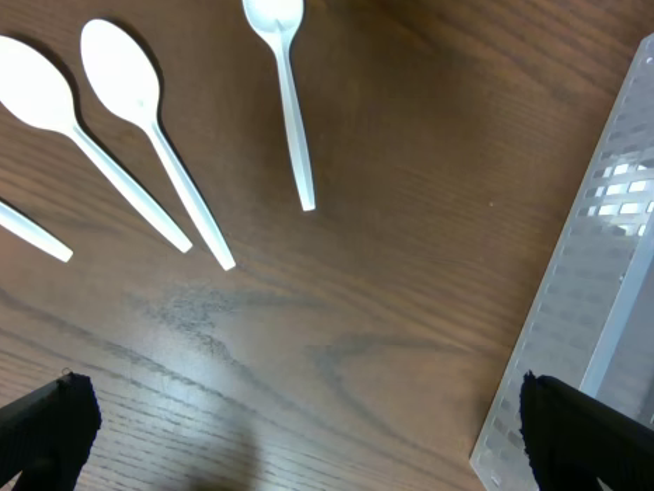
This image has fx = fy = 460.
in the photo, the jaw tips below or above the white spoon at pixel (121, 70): below
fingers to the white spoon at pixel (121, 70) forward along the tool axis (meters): 0.222
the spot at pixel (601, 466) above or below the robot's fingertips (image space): below
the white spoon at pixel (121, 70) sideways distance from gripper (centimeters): 11.1 to the left
